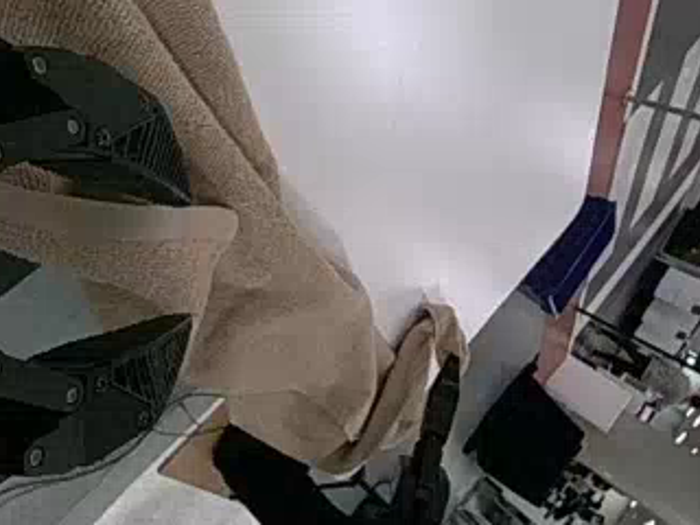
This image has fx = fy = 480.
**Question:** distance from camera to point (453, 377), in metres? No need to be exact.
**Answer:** 0.54 m

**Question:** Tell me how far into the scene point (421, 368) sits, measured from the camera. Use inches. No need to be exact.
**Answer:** 22 in

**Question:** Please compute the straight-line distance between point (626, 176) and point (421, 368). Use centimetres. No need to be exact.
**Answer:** 442 cm

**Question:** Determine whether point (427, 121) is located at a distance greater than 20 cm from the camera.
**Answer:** Yes

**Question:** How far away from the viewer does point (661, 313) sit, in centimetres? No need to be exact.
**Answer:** 774 cm

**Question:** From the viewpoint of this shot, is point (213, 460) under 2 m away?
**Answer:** Yes

